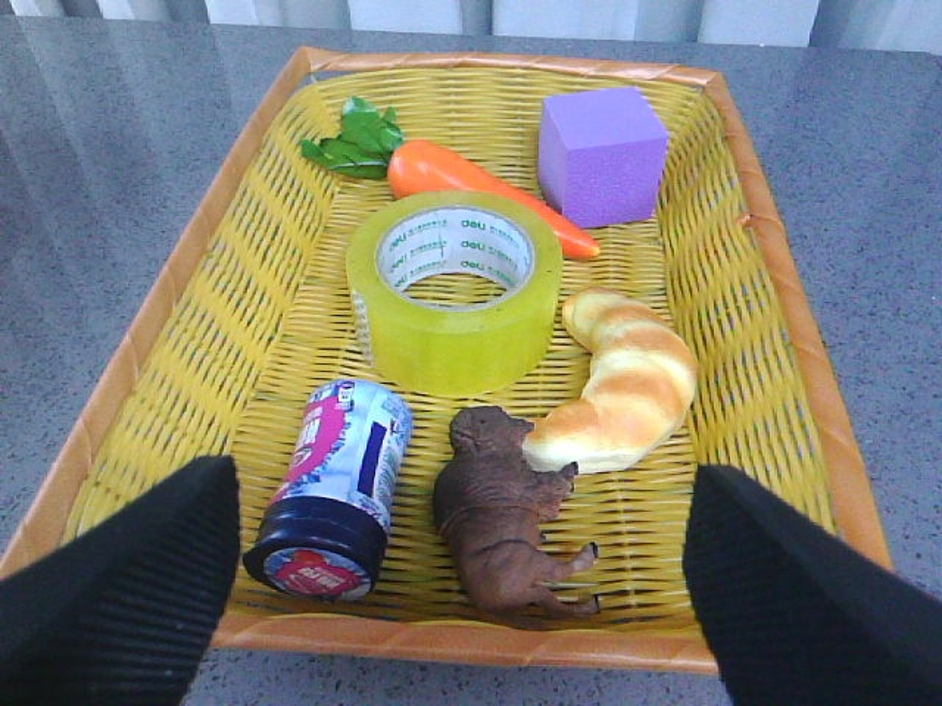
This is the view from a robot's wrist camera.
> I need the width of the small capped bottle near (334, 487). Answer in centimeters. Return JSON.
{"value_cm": 4.2}
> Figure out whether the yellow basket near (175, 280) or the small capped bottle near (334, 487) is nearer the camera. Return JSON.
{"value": "small capped bottle"}
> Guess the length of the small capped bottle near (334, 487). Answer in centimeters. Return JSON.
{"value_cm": 8.7}
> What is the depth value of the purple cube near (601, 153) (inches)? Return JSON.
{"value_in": 16.3}
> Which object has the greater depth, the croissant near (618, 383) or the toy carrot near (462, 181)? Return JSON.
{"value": "toy carrot"}
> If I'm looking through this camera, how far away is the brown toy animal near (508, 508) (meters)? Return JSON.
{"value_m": 0.289}
